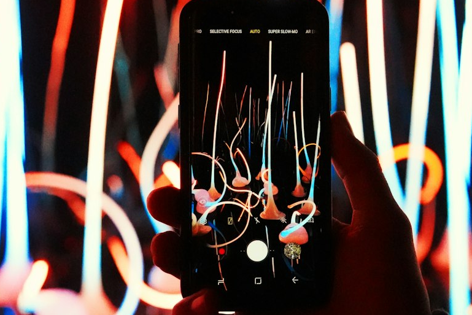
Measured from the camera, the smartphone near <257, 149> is 301 mm away.
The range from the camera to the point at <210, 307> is 281 mm.
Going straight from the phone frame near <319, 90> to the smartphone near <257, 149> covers 43 mm.
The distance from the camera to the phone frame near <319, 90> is 299 mm.
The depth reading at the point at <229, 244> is 298 mm.
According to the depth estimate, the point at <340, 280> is 292 mm from the camera.
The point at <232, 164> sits 301 mm from the camera.
